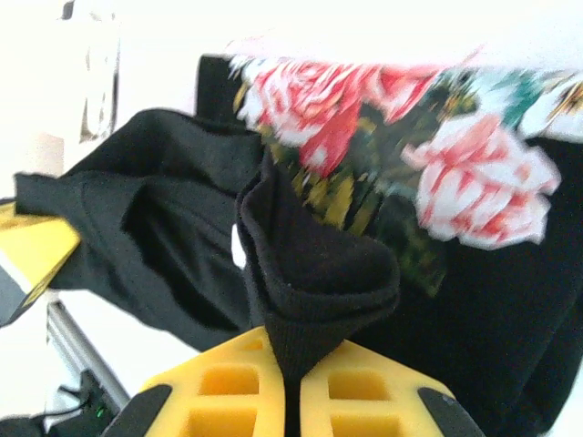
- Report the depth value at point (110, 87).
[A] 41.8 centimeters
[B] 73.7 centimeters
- [A] 41.8 centimeters
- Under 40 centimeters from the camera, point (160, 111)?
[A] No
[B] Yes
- [B] Yes
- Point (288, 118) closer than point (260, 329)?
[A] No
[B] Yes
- [A] No
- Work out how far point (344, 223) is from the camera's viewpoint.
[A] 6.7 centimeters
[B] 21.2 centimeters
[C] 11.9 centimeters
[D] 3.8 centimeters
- [B] 21.2 centimeters
